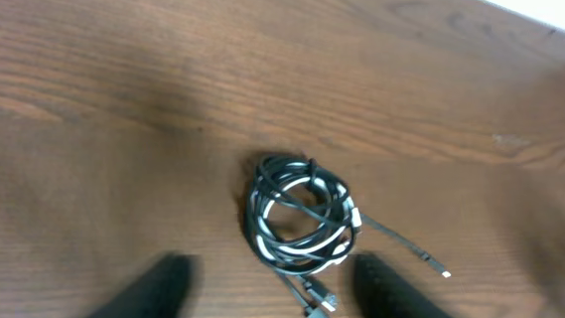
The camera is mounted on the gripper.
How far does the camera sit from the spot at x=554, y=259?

Its depth is about 17.8 in.

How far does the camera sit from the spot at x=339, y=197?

Its depth is about 11.8 in.

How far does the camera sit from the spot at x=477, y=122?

Its depth is about 19.1 in.

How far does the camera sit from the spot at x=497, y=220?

Its depth is about 17.0 in.

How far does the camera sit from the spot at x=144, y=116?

Its depth is about 11.2 in.

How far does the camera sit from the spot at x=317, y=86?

Its depth is about 15.0 in.

